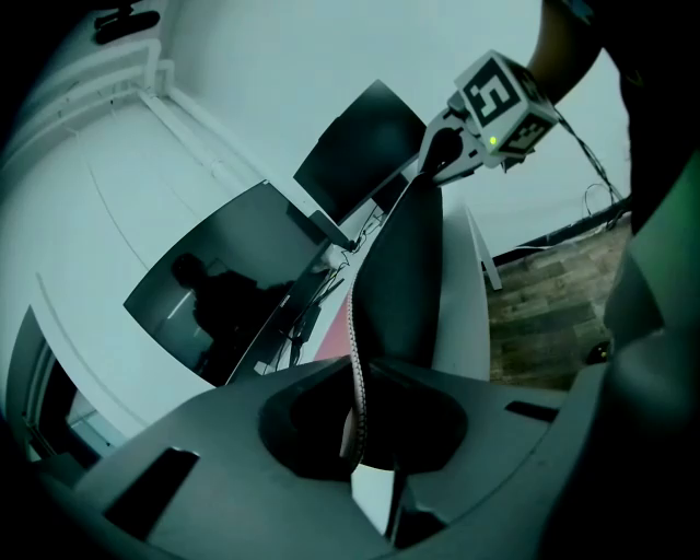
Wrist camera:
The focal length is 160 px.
From the camera's viewpoint, is the spot at pixel (252, 351) closer in than the spot at pixel (467, 230)? No.
How much is the distance from the spot at pixel (467, 230) to the spot at pixel (338, 216)? 22.6 inches.
How far does the camera sit from the spot at pixel (208, 267)? 14.5 inches.
Is the spot at pixel (303, 269) further back in the scene than the spot at pixel (338, 216)? No.
How much distance separates the camera from the spot at pixel (335, 352)? 11.9 inches.
